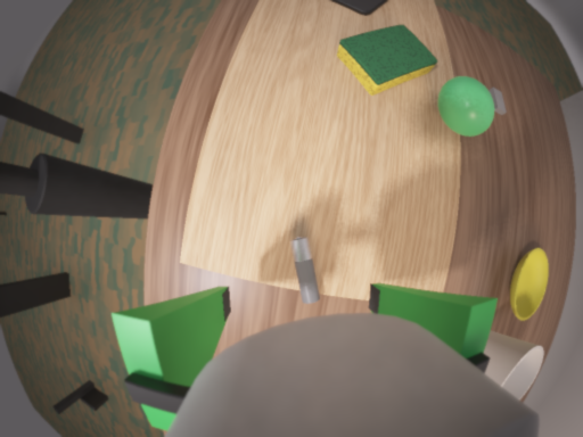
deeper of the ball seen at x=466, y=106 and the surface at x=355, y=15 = The surface at x=355, y=15.
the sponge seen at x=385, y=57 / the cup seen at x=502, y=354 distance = 11.0 inches.
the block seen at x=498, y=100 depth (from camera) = 6.6 inches.
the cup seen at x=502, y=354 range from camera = 4.2 inches.
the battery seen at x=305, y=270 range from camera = 6.5 inches.
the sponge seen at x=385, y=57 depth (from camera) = 6.1 inches.
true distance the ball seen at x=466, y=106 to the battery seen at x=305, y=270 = 7.4 inches.
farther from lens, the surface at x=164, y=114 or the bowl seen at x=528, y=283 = The surface at x=164, y=114.
